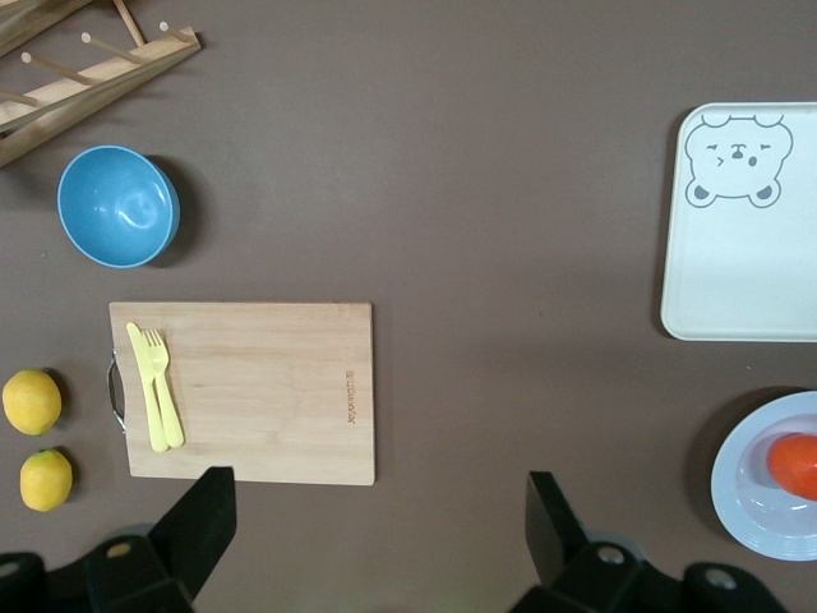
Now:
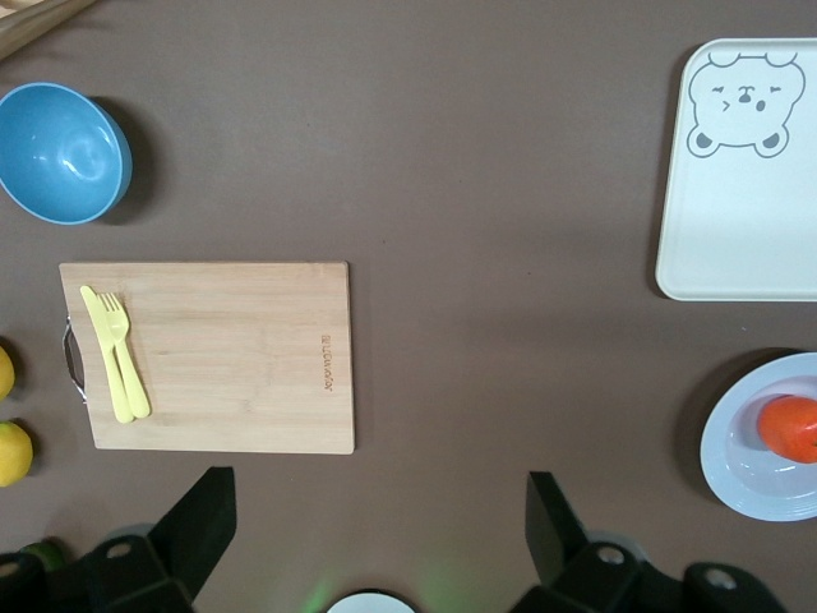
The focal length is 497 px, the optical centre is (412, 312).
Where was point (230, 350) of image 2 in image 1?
[260, 384]
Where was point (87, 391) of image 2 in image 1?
[126, 421]
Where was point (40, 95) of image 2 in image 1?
[105, 155]
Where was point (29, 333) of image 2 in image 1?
[78, 366]
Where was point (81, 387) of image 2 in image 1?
[121, 417]
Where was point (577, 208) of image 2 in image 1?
[585, 254]
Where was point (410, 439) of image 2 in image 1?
[428, 472]
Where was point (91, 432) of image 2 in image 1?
[127, 460]
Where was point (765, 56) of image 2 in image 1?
[754, 118]
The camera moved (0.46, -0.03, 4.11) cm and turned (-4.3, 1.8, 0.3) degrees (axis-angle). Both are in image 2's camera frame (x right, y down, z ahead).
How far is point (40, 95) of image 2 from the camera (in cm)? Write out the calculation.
In image 1: (105, 155)
Lens distortion: small
With the camera's turn undone = (105, 155) rotated by (4.3, -1.8, -0.3) degrees = (73, 111)
Shift in x = 73 - 40 = 33 px
Pixels from centre = 73 - 412 = -339 px
Depth = (focal length * move right - pixels from centre * move ahead) / shift = (497 * 0.46 - (-339) * 4.11) / 33 = (228.62 - (-1393.29)) / 33 = 1621.91 / 33 = 49.1 cm
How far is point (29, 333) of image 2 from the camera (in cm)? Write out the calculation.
In image 1: (78, 366)
Lens distortion: small
With the camera's turn undone = (78, 366) rotated by (4.3, -1.8, -0.3) degrees = (57, 331)
Shift in x = 57 - 29 = 28 px
Pixels from centre = 57 - 412 = -355 px
Depth = (focal length * move right - pixels from centre * move ahead) / shift = (497 * 0.46 - (-355) * 4.11) / 28 = (228.62 - (-1459.05)) / 28 = 1687.67 / 28 = 60.3 cm
